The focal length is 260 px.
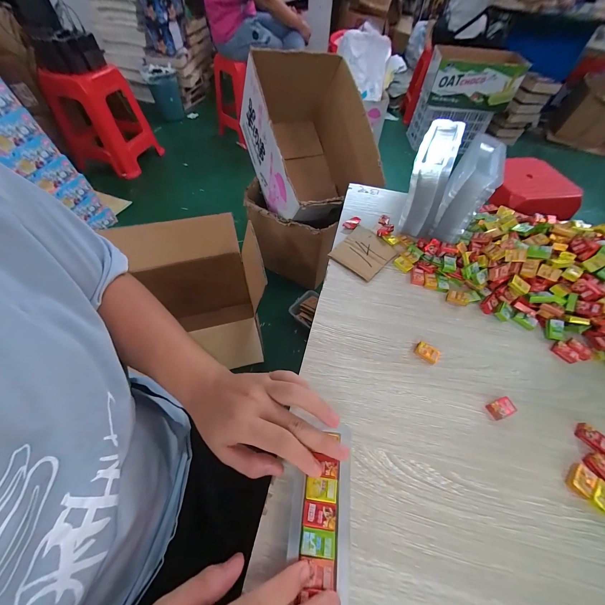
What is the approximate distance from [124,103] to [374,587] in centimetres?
256.5

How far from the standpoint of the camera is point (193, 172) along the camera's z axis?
201.6 centimetres

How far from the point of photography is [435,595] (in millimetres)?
204

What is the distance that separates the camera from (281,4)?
4.795ft

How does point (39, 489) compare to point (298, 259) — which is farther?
point (298, 259)

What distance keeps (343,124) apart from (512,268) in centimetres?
98.3

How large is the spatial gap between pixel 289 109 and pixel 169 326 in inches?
48.92

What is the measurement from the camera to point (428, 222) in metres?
0.420

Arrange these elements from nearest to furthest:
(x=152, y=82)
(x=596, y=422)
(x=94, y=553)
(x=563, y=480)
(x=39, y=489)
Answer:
(x=39, y=489) < (x=94, y=553) < (x=563, y=480) < (x=596, y=422) < (x=152, y=82)

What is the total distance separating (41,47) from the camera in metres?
1.318

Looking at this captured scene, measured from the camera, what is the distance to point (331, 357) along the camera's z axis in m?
0.316

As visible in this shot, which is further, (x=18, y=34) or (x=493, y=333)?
(x=18, y=34)

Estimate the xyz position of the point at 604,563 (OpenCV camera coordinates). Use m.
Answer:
(0.257, 0.222, 0.221)

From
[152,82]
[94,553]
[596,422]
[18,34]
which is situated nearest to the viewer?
[94,553]

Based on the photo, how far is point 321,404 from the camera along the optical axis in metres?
0.240

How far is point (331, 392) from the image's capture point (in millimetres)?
291

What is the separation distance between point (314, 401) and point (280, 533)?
0.362ft

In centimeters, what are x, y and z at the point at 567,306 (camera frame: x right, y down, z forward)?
(34.9, 0.6, 34.2)

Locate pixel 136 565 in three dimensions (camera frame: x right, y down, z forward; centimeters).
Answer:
(-17.6, 27.9, 27.6)

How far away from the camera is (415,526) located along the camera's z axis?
0.228 metres

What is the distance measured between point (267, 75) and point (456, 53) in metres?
1.362

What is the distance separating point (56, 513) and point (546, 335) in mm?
547
